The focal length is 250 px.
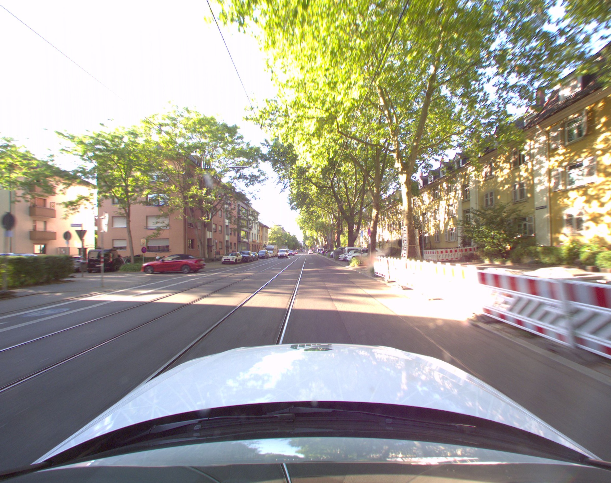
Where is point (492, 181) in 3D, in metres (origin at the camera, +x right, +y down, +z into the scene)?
(17.82, -5.62, 24.13)

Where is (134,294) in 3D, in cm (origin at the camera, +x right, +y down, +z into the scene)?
(-643, 196, 949)

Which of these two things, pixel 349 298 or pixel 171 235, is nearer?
pixel 349 298

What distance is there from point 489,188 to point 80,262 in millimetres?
33957

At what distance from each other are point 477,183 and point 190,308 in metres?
29.4

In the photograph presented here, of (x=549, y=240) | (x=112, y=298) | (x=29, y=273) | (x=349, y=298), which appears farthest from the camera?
(x=549, y=240)

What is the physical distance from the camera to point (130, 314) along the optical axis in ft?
20.8

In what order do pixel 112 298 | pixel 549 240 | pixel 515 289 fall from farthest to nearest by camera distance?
pixel 549 240 → pixel 112 298 → pixel 515 289

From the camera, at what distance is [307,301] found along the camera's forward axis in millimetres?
7397

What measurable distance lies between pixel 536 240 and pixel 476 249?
3922 millimetres

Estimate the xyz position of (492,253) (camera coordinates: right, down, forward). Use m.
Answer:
(14.10, 0.93, 18.92)

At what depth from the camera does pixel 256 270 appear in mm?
19209

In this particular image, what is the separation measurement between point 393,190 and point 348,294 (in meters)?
15.9

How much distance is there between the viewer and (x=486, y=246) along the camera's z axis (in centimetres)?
2062

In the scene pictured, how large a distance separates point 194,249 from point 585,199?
125ft

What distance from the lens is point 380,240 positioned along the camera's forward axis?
61.7m

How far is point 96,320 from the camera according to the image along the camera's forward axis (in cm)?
585

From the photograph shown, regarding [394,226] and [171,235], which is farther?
[394,226]

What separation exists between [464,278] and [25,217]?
44.1m

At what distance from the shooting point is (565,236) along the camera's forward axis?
16774 millimetres

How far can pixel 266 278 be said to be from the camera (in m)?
14.2

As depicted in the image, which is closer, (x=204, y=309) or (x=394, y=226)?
(x=204, y=309)

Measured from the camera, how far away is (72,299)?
8.92 m
